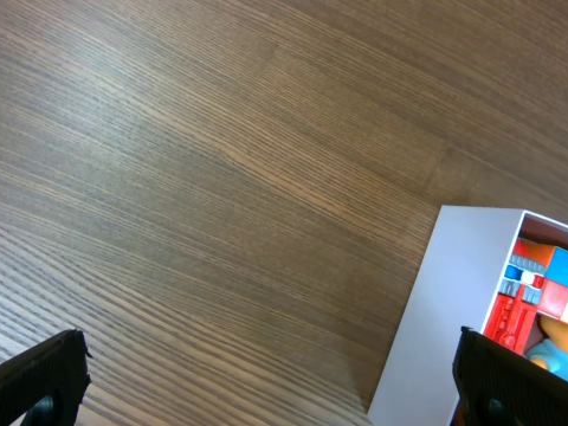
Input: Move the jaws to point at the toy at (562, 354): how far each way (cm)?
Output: right: 23.7, down: 16.7
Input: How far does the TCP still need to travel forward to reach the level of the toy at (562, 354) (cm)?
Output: 15.8
